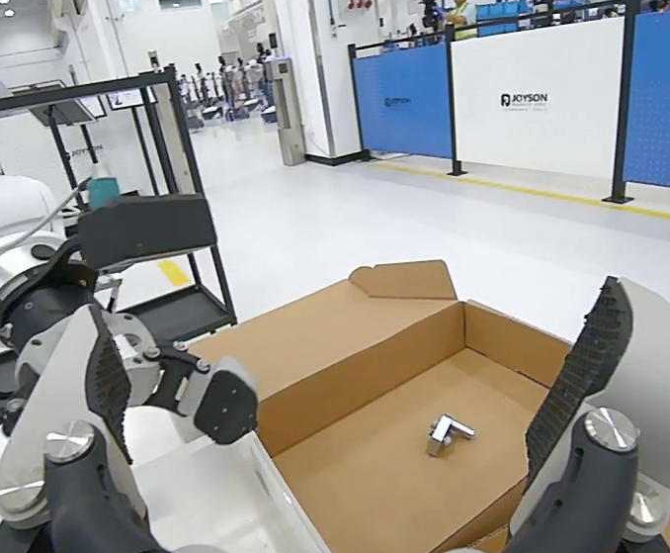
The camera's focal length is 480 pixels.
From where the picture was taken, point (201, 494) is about 401 millimetres away.
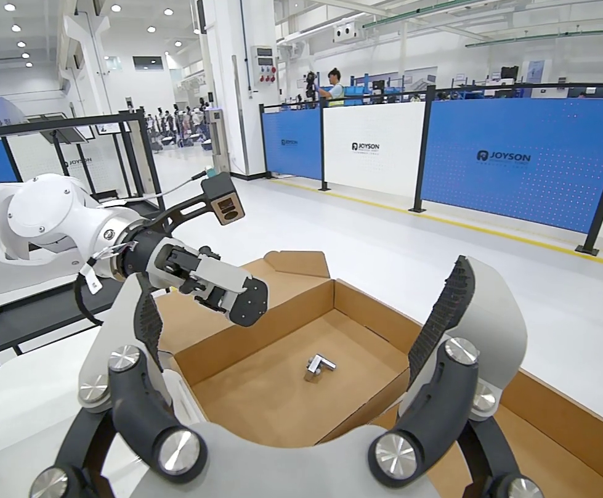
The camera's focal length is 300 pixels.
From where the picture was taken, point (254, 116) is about 3882 millimetres away.
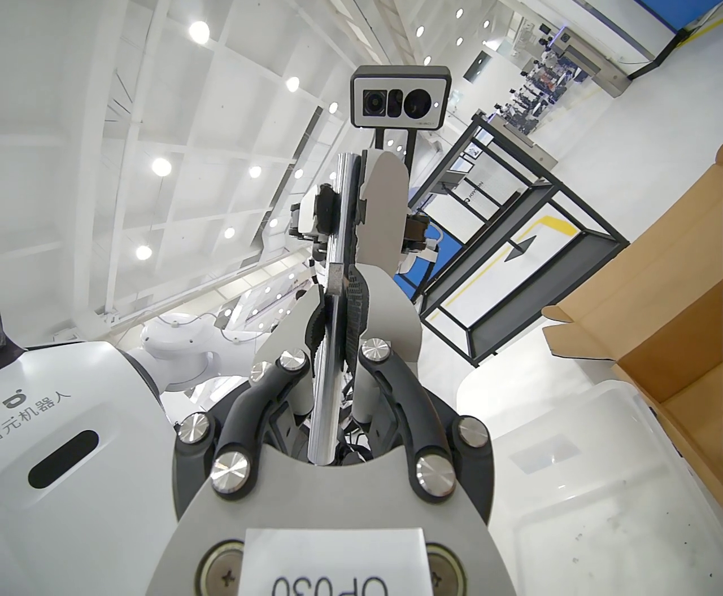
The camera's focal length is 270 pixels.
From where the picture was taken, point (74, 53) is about 2037 millimetres away.
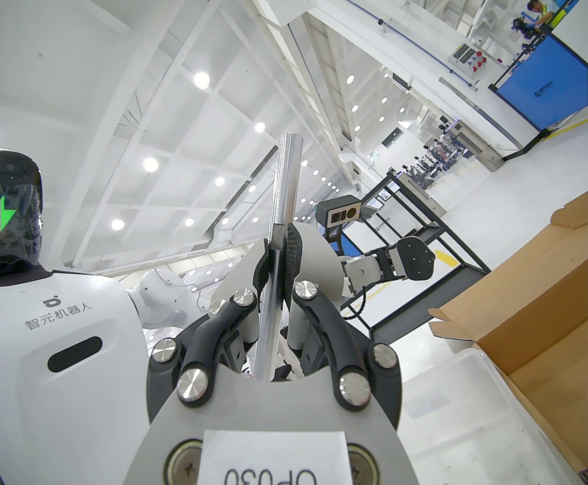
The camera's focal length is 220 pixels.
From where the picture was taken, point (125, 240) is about 4406 millimetres away.
